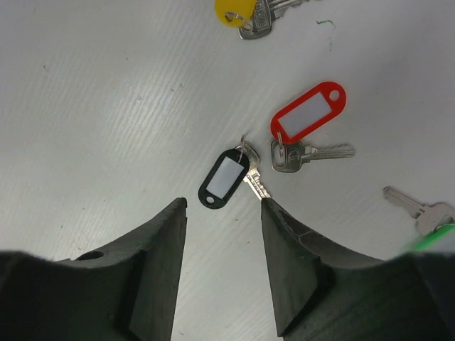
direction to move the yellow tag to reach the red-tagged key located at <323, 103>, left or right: right
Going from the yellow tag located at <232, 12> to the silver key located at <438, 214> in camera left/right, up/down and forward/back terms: 13.6 cm to the right, 11.8 cm down and 2.7 cm forward.
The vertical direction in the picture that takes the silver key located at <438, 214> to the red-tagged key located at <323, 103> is up.
